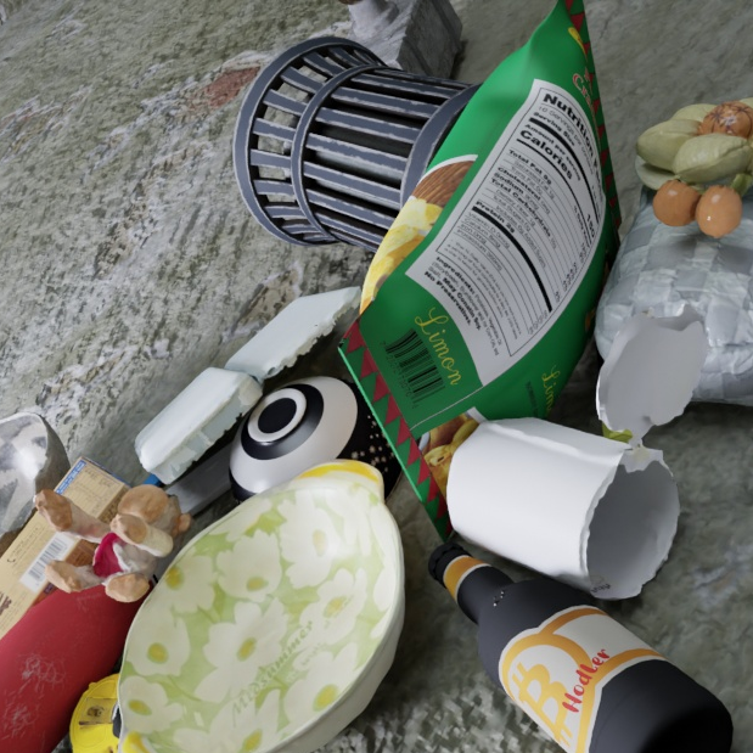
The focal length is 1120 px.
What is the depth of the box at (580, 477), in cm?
56.3
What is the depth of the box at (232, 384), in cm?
80.6
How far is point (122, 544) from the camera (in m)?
0.673
